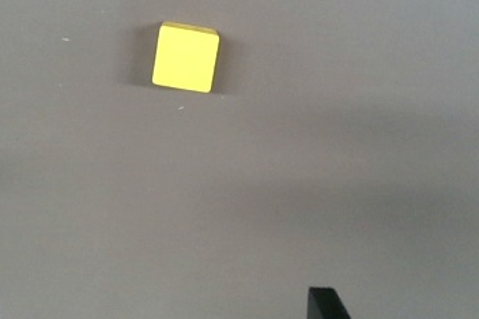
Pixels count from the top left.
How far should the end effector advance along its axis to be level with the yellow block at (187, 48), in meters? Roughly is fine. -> 0.28 m
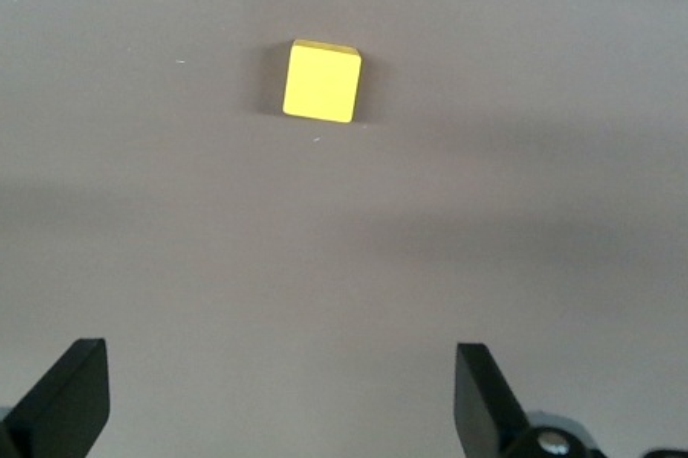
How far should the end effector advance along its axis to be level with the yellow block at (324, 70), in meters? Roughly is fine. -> 0.26 m
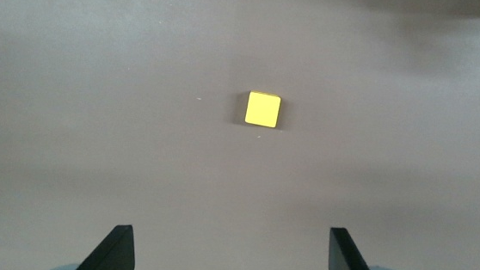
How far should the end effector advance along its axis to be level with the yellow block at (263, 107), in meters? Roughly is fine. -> 0.37 m
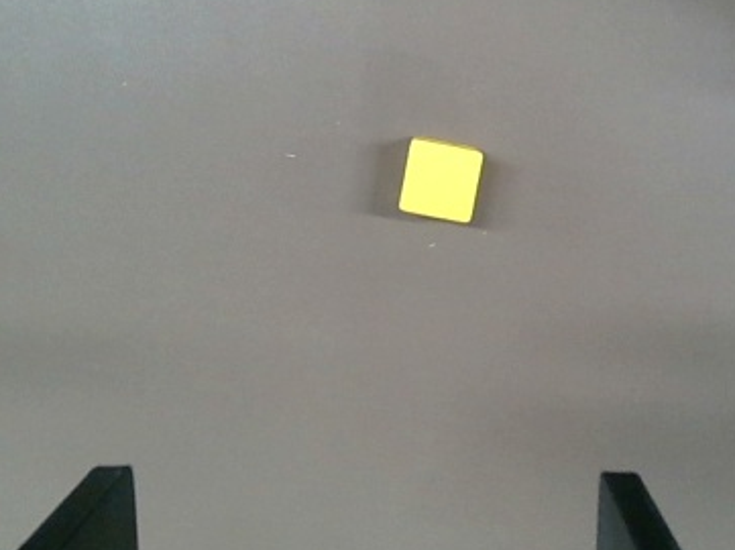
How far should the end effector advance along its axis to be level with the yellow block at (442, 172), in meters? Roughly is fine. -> 0.37 m
